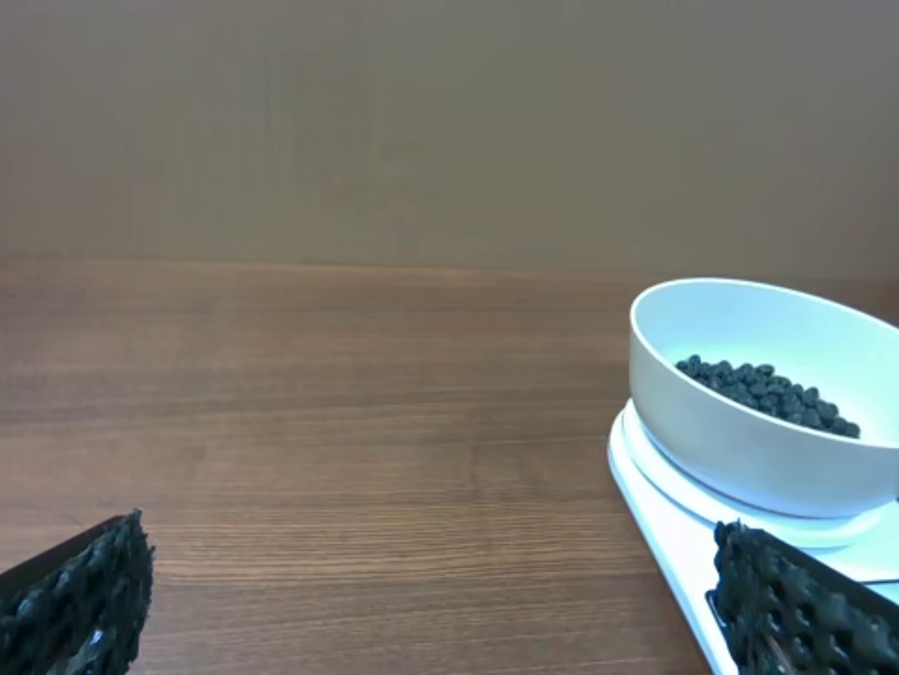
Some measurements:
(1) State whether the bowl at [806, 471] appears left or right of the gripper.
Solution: right
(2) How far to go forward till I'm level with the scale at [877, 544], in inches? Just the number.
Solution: 6.3
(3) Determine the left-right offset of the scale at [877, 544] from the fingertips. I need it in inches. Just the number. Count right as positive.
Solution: +8.6
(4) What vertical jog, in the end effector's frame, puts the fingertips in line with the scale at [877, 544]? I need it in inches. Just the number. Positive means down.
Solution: +6.2
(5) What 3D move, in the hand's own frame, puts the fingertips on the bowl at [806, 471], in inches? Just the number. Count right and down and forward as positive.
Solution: [+6.1, +3.7, +5.5]
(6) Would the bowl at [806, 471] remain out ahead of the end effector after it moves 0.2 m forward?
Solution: no
